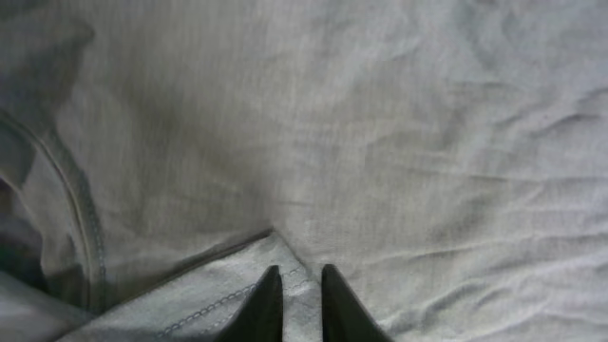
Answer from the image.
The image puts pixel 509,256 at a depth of 139 mm.
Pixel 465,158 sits 134 mm from the camera.
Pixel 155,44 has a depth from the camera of 108 mm.
